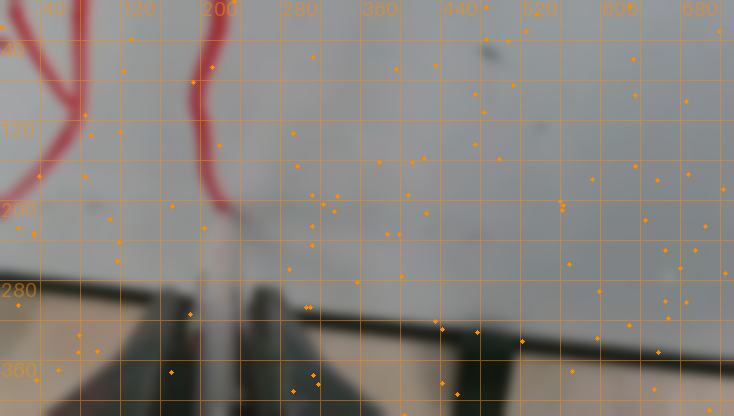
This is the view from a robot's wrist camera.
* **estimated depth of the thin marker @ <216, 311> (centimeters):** 12.6
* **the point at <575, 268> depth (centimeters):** 20.0
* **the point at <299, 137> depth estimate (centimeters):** 18.3
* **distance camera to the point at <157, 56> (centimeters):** 17.3
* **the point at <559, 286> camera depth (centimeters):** 20.3
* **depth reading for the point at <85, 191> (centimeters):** 19.8
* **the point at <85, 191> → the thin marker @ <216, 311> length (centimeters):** 8.8
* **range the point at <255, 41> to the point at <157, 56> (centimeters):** 2.2
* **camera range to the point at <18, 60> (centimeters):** 17.7
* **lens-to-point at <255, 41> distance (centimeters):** 16.9
